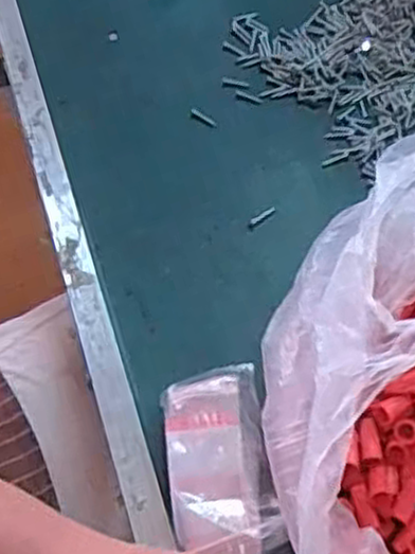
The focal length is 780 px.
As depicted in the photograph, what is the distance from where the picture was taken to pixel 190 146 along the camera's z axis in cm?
54.3

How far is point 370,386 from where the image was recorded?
15.13 inches

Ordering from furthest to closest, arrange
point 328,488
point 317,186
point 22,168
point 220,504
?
point 22,168 > point 317,186 > point 220,504 > point 328,488

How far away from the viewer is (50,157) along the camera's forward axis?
0.543m

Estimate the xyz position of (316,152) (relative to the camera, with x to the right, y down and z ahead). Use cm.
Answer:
(7.6, -8.8, 54.0)

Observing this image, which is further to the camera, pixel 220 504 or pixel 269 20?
pixel 269 20

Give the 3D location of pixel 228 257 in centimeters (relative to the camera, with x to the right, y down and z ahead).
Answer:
(1.3, -1.4, 51.1)

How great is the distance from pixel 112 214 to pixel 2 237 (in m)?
0.885

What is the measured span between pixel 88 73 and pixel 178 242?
0.154 m

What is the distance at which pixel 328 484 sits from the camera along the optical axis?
37.9cm

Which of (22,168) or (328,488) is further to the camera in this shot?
(22,168)

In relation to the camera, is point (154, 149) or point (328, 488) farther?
point (154, 149)

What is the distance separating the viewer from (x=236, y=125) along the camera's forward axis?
0.550 metres

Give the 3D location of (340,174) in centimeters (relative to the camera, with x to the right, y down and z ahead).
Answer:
(9.2, -7.2, 53.4)

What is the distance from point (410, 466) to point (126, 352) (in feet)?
0.573

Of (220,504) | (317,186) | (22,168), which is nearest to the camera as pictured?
(220,504)

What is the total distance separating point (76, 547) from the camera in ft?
1.007

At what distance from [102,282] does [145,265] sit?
0.030 meters

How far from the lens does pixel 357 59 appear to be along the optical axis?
56.4 cm

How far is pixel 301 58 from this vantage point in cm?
56.5

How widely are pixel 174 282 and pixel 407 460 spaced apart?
0.561 ft

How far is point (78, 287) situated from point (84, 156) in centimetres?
10.2

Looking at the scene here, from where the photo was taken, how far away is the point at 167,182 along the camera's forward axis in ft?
1.738
